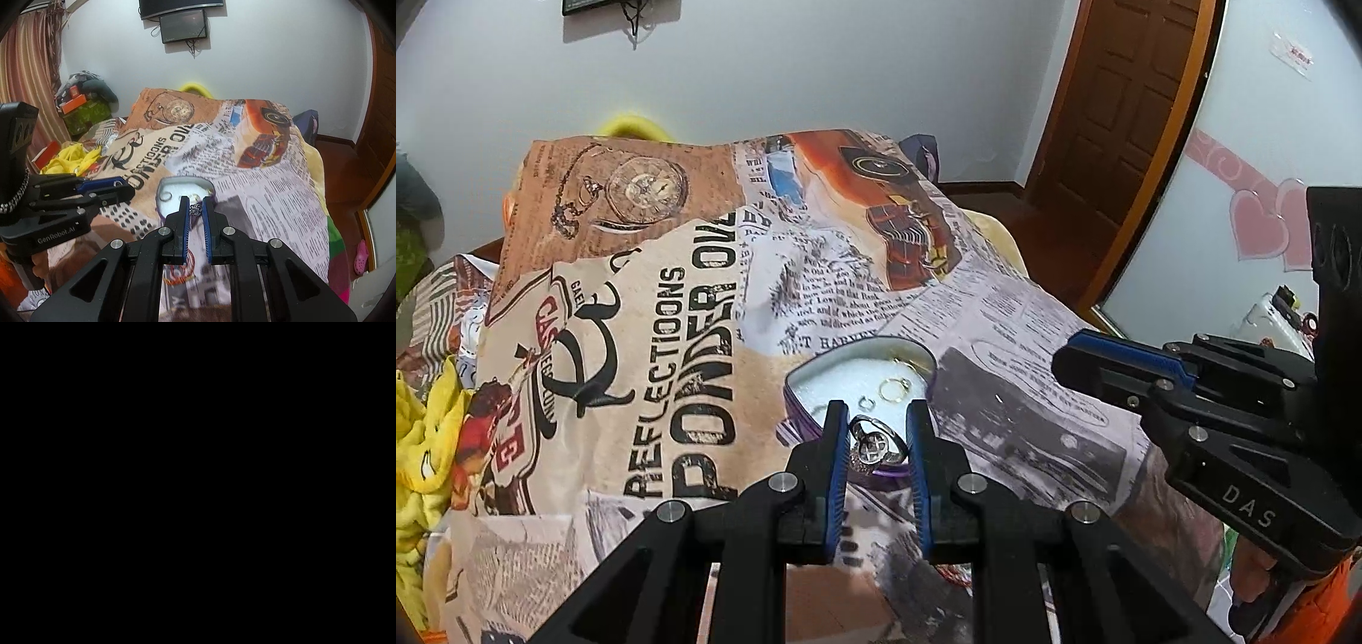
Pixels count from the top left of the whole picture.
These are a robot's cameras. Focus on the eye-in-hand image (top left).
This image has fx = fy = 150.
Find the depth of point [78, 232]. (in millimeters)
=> The depth is 76 millimeters.
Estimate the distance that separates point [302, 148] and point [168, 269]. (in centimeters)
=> 46.6 centimeters or so.
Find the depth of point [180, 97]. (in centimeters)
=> Estimated at 68.2 centimeters.
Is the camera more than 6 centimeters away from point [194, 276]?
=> Yes.
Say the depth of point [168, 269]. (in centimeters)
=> Somewhere near 17.0 centimeters.
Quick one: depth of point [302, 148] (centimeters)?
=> I'd say 38.3 centimeters.
